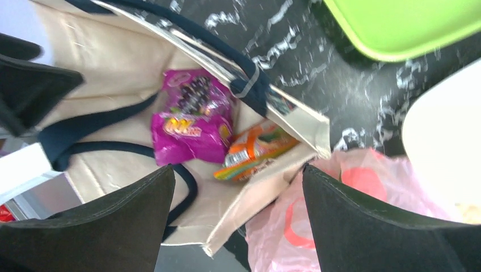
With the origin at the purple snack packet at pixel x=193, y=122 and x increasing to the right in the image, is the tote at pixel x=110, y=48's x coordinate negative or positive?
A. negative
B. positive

A

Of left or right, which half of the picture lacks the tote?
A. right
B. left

A

